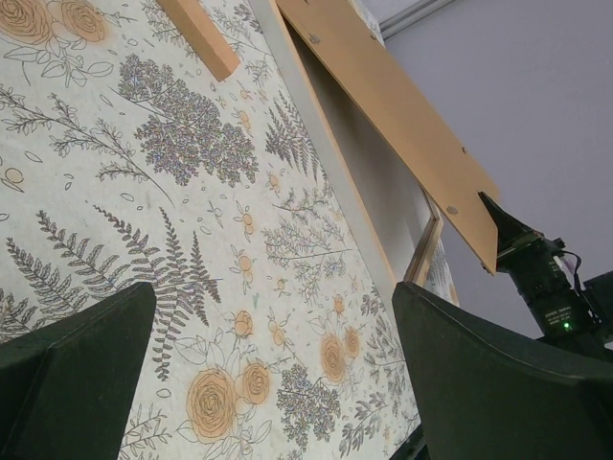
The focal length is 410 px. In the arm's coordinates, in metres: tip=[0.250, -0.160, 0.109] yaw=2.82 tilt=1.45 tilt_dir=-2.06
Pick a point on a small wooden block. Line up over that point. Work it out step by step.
Small wooden block: pixel (207, 43)
Spot straight below the gripper: (115, 331)
Gap right in the image ≈ 0.020 m
Gap up in the image ≈ 0.225 m
Image right, in the arm's axes = (cos(yaw), sin(yaw)) = (cos(2.82), sin(2.82)) = (-0.949, 0.316)
Image up, in the arm's axes = (-sin(yaw), cos(yaw)) = (-0.316, -0.949)
Move = gap right × image right + gap up × image up = 0.020 × (-0.949, 0.316) + 0.225 × (-0.316, -0.949) = (-0.090, -0.207) m
Goal = tip + move = (0.250, -0.160) + (-0.090, -0.207) = (0.160, -0.367) m
Length of the move = √((-0.090)² + (-0.207)²) = 0.226 m
Lined up already (within 0.02 m)? 0.226 ≥ 0.02, so no
